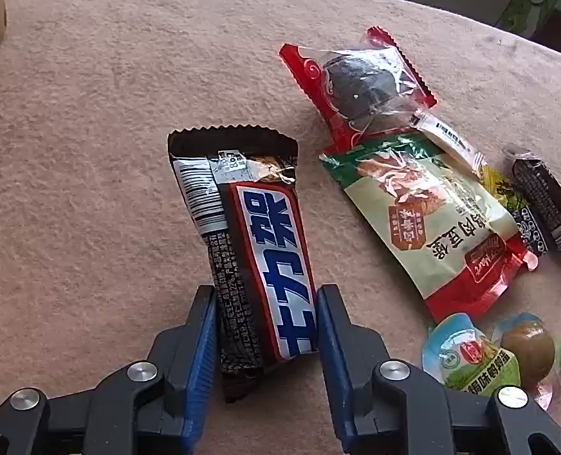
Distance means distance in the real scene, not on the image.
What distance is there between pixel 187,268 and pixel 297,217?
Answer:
4.4 cm
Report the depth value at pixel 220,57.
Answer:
18.7 cm
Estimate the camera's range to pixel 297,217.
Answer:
12.1 cm
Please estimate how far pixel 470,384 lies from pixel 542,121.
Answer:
22.8 cm
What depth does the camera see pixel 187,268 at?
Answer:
13.6 cm
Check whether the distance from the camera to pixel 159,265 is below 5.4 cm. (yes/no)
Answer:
no
